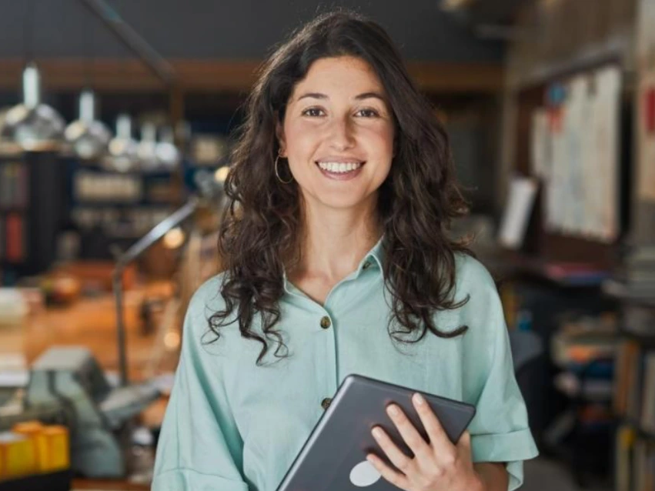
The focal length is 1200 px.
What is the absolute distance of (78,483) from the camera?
297cm

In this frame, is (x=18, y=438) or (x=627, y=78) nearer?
(x=18, y=438)

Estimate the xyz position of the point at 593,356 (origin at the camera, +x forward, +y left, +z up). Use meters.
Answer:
(6.34, -1.40, -0.59)

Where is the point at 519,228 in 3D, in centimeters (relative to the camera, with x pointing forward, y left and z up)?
(906, -145, 13)

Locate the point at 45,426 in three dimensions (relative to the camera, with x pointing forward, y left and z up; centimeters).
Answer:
(290, 68, -44)

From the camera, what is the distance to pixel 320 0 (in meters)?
2.33

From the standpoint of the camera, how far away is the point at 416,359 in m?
1.82

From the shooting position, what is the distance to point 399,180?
1.90 metres

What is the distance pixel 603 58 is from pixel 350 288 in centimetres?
560

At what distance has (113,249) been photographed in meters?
4.31

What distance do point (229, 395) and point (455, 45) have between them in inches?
343

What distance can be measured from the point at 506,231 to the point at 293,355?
25.6 feet

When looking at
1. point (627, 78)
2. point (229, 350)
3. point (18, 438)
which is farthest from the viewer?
point (627, 78)

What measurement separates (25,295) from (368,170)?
5395 millimetres

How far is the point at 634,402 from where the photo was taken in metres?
5.44

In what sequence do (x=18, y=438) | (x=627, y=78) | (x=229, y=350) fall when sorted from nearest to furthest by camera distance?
1. (x=229, y=350)
2. (x=18, y=438)
3. (x=627, y=78)

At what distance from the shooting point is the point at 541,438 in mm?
7111

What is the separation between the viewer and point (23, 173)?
419 inches

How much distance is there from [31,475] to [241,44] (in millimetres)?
7985

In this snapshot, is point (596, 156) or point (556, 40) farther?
point (556, 40)

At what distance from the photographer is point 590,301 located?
7228 millimetres

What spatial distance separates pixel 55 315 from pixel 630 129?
341 cm

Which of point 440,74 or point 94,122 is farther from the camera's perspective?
point 440,74
